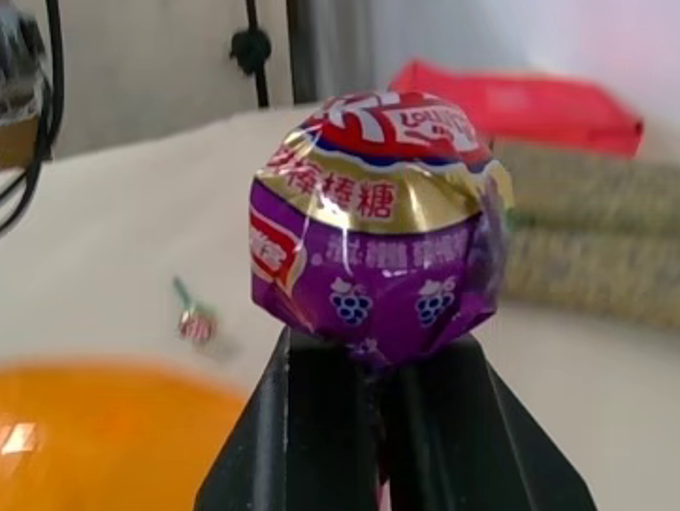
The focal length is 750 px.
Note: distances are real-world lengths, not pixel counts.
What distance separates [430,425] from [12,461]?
8.18 inches

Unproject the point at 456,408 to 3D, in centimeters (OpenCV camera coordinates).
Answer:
(1.1, 1.4, 6.9)

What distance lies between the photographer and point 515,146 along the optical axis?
1.737ft

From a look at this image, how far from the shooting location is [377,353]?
0.239 feet

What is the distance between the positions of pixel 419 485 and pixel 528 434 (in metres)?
0.01

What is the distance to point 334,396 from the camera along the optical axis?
69mm

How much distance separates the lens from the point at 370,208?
0.230 ft

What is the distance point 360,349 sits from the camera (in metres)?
0.07

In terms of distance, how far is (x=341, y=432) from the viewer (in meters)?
0.07

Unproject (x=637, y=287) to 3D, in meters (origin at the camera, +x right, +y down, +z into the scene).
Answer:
(0.184, 0.020, 0.461)

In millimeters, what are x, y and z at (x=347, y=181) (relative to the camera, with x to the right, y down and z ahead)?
(1, -7, 72)

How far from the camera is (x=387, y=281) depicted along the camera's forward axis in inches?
2.74

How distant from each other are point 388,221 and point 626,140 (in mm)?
656

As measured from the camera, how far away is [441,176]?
0.239ft

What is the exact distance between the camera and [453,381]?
2.81 inches
